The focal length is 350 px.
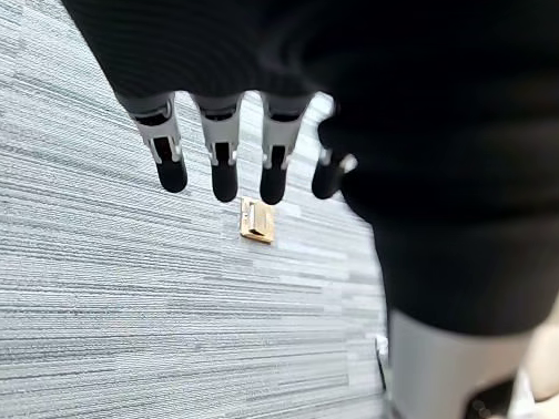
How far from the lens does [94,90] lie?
68.9 cm

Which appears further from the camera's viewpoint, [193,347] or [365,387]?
[365,387]

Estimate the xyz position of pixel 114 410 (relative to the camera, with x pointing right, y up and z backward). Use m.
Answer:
(-0.285, -0.348, -0.566)

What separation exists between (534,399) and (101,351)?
1147 millimetres

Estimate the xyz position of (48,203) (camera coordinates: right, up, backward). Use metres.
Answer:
(-0.387, 0.008, -0.591)

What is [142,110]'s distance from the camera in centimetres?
12.3

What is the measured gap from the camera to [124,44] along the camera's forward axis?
75 millimetres

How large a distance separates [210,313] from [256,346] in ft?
0.478

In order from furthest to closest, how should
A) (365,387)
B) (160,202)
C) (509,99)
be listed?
(365,387)
(160,202)
(509,99)

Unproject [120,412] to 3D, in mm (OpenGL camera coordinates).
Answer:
(-277, -355, -570)

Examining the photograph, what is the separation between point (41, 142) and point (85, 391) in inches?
16.79

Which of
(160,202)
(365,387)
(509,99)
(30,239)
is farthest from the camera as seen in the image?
(365,387)

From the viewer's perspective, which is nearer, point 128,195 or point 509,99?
point 509,99

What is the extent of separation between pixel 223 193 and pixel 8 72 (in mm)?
621

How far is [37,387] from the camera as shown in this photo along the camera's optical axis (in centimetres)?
50.8

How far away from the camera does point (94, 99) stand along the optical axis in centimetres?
68.4

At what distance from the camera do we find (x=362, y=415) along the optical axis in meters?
0.945

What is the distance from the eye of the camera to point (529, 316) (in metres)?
0.048

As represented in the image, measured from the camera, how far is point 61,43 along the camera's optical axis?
672 millimetres

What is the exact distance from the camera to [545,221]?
0.152 ft

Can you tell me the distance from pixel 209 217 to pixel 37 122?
34.6 cm

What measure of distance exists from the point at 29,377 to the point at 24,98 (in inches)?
17.92

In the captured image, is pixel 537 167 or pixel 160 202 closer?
pixel 537 167
